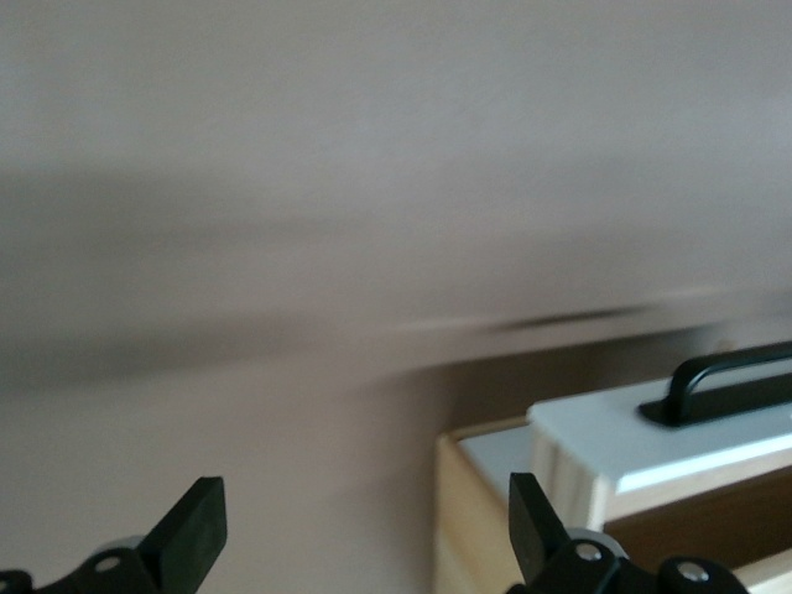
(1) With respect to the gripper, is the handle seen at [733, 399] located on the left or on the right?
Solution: right
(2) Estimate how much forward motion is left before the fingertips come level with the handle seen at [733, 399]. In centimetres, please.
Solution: approximately 11.0 cm
